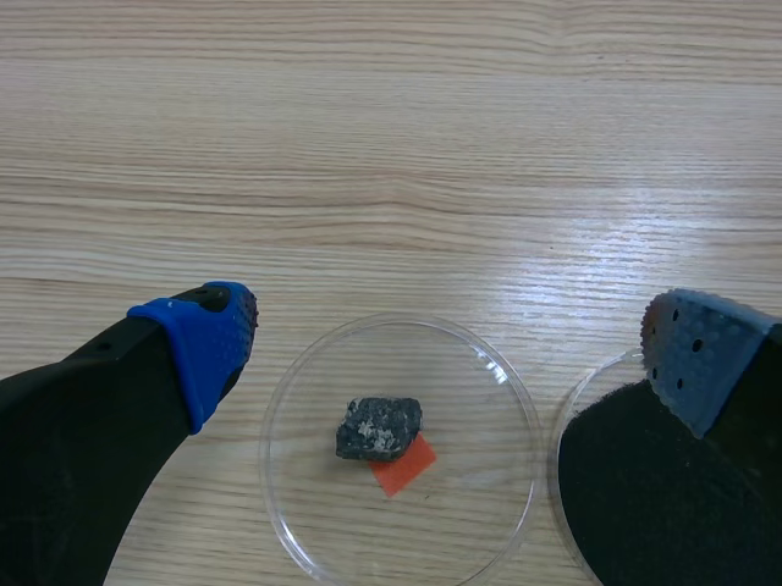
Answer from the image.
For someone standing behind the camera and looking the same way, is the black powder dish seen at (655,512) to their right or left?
Right
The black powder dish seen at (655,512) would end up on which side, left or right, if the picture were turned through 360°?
Right
